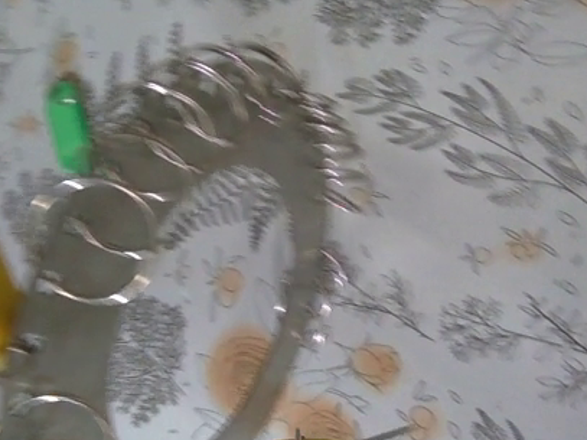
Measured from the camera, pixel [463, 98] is 0.210 m away.
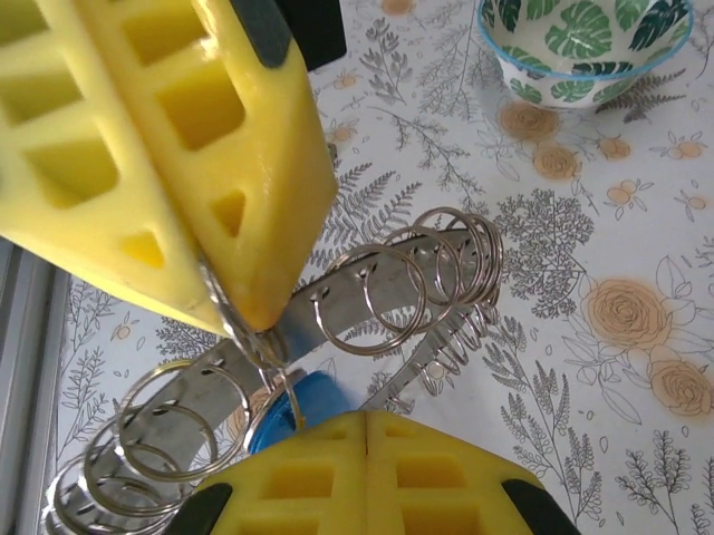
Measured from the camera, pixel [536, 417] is 0.205 m away.
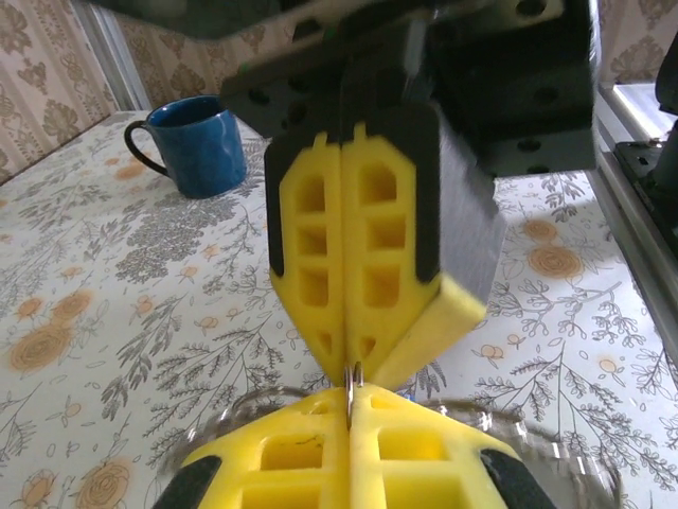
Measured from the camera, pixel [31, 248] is 0.414 m away.
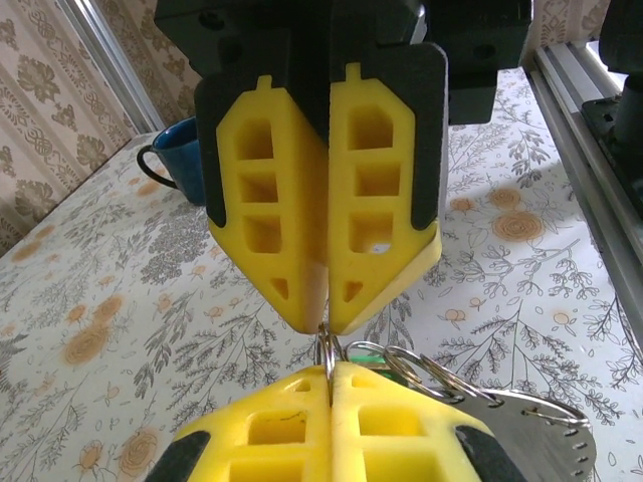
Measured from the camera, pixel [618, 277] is 0.269 m away.
